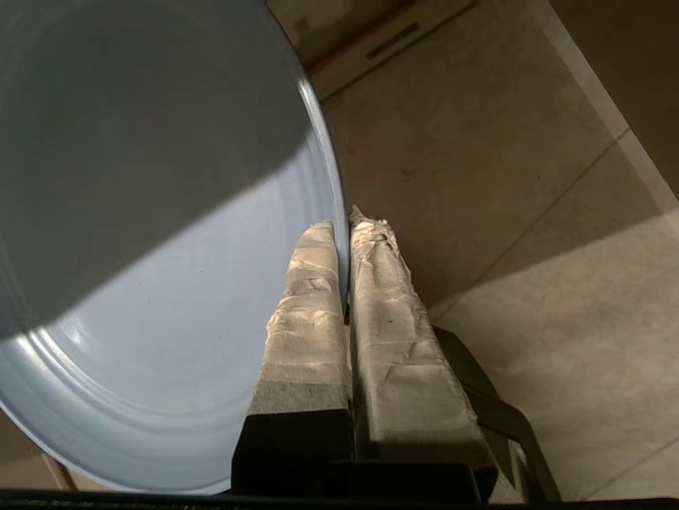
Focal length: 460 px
Taking depth into account, the spot at pixel (314,168) and the spot at pixel (173,64) are 6.4 centimeters apart.
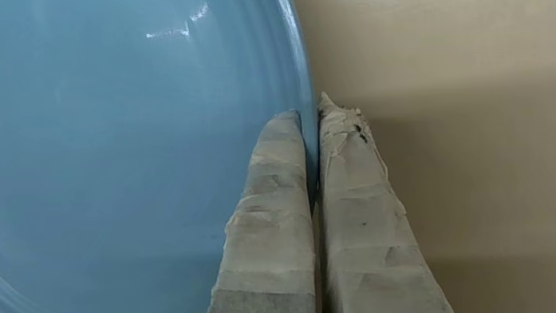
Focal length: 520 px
Taking depth into account, the spot at pixel (468,46) and the spot at pixel (551,181) are 4.8 centimeters apart.
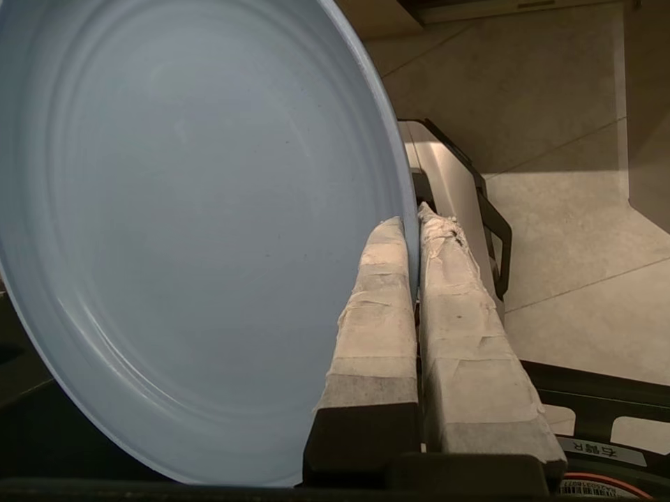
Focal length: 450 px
Taking depth into account, the spot at pixel (525,102) and the spot at pixel (32,100) are 100.1 centimeters apart.
